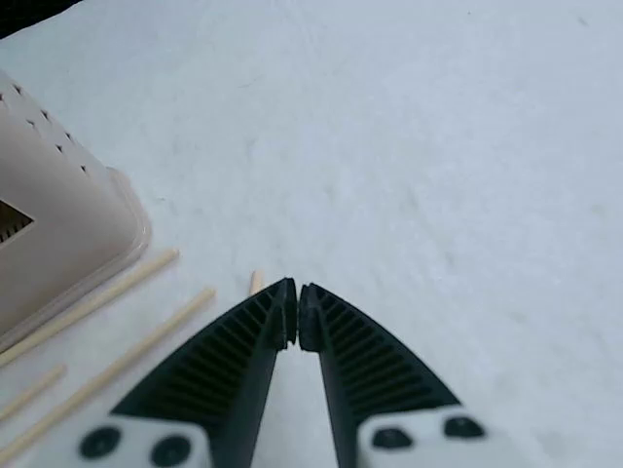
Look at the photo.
Q: camera to point (536, 414) distance pls
A: 17.4 cm B: 29.9 cm
A: A
Q: I need to know which of point (348, 39) and point (447, 243) is farther from the camera.
A: point (348, 39) B: point (447, 243)
A: A
Q: Need the camera-distance difference: point (274, 144) minus point (512, 281).
A: 1.2 cm B: 6.6 cm C: 2.1 cm D: 3.7 cm
A: B
